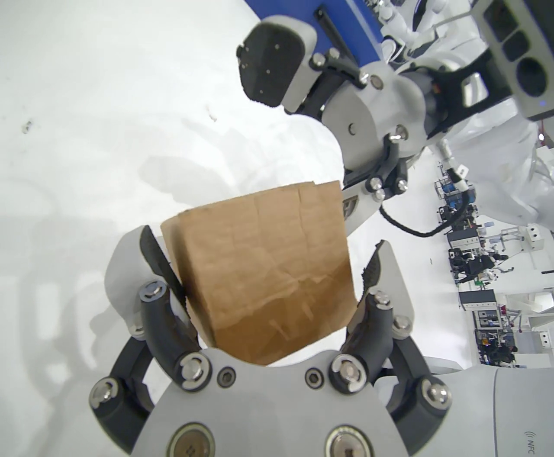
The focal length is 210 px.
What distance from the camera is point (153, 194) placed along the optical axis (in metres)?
0.172

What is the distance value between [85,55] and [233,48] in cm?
21.0

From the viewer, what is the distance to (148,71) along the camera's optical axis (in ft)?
0.639

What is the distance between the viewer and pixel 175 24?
9.15 inches

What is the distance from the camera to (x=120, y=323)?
0.446 ft

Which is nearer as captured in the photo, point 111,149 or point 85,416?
point 85,416

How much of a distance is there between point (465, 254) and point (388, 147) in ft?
24.993

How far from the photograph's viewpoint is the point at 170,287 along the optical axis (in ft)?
0.287

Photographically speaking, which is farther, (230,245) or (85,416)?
(85,416)

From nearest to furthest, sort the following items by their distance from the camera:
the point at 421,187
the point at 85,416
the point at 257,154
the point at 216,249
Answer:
the point at 216,249, the point at 85,416, the point at 257,154, the point at 421,187

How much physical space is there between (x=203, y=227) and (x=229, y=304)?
1.36 inches

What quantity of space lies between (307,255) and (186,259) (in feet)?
0.186

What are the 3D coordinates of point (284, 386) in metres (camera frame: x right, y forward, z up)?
(0.004, 0.055, -0.041)

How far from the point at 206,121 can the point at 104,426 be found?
253 millimetres

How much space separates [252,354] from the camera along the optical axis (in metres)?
0.093

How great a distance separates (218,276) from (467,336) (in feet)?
24.886

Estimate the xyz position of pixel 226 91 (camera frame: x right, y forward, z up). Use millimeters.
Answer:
(-55, 263, 184)

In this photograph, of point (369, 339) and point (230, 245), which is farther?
point (230, 245)

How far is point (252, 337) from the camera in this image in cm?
9.2

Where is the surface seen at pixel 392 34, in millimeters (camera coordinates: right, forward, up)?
(997, 1536, 1605)

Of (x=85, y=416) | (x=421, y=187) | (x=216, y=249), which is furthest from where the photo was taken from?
(x=421, y=187)

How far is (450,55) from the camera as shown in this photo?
154mm

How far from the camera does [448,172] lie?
7.35 inches
